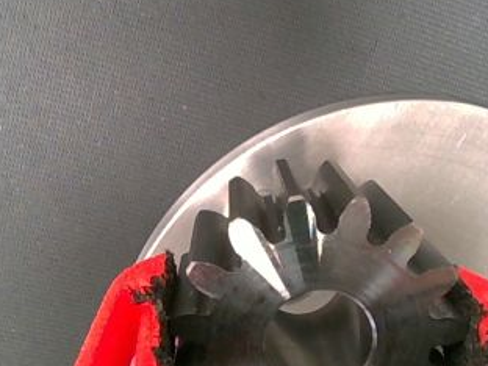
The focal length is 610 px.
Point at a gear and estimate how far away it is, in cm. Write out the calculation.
Pixel: (312, 316)
Endpoints: (181, 292), (454, 344)
Size in the image = sqrt((454 - 181)^2 + (344 - 292)^2) = 278 px
Physical size ≈ 3.9 cm
Depth = focal length * physical size / size in the image = 610 * 3.9 / 278 = 8.6 cm
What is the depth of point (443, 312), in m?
0.085
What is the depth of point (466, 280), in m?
0.087
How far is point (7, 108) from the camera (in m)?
0.127
